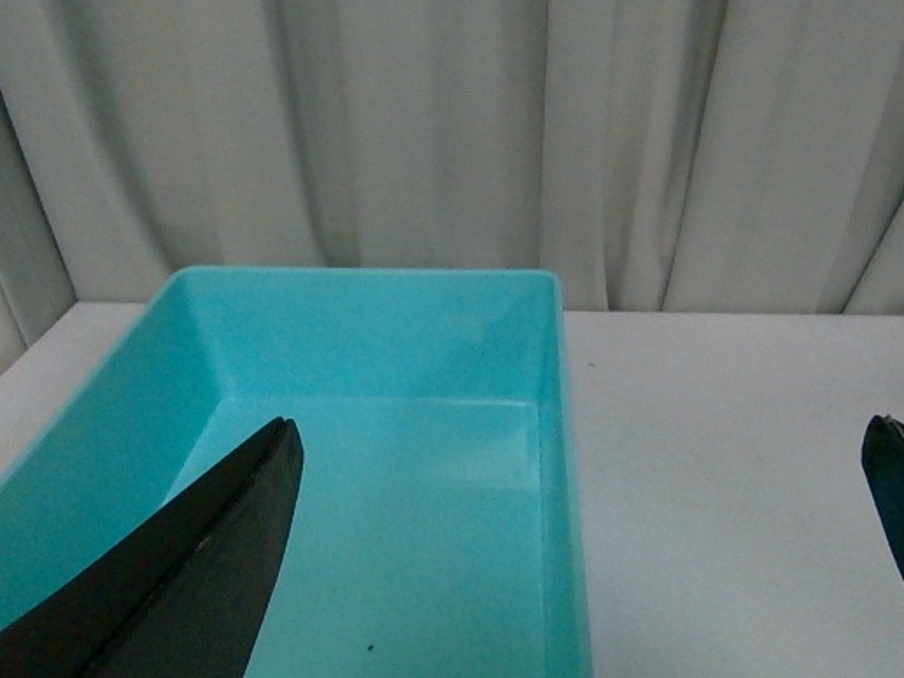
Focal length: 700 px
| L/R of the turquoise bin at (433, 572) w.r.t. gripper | left |
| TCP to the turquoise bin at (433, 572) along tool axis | 163 mm |
